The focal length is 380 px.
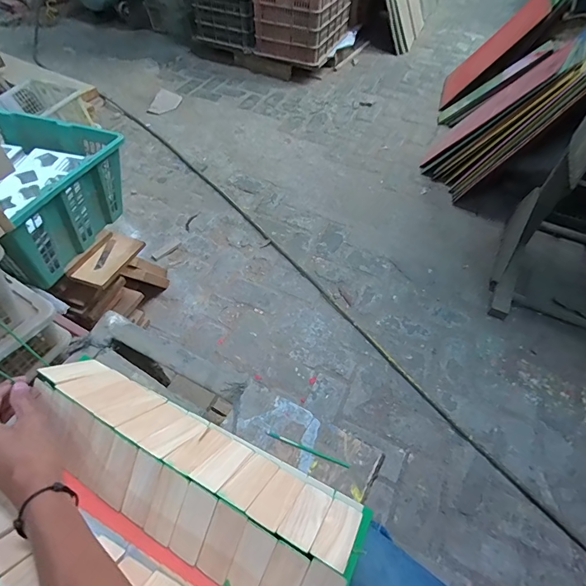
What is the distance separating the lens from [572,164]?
3.435ft

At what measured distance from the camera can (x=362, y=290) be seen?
1374 millimetres

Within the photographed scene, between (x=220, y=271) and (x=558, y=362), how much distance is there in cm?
117.8

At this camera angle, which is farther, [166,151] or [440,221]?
[166,151]

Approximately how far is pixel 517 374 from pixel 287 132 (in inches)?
62.07

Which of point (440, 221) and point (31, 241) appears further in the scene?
point (440, 221)

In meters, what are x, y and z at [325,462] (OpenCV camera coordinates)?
(0.036, 0.185, 0.410)

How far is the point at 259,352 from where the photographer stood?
119.9cm

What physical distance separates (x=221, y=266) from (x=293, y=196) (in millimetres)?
503

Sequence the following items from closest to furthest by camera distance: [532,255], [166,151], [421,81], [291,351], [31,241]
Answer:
[31,241], [291,351], [532,255], [166,151], [421,81]

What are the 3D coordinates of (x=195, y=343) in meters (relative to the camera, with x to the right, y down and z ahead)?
(-0.309, 0.160, 1.202)

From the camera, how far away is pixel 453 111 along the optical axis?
2032mm

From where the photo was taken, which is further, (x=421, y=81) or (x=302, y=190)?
(x=421, y=81)

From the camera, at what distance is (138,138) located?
193.6 cm

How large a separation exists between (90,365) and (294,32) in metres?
2.343

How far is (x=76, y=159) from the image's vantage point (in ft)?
3.117

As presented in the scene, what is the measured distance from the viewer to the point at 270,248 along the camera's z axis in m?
1.478

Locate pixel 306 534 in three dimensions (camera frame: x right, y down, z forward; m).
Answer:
(0.012, 0.212, 0.330)

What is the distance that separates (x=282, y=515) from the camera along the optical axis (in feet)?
1.126

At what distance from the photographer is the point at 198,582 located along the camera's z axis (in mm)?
348

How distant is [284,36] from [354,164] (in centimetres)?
99.2

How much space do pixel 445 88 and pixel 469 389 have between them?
6.303ft

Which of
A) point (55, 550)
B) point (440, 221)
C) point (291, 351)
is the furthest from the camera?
point (440, 221)
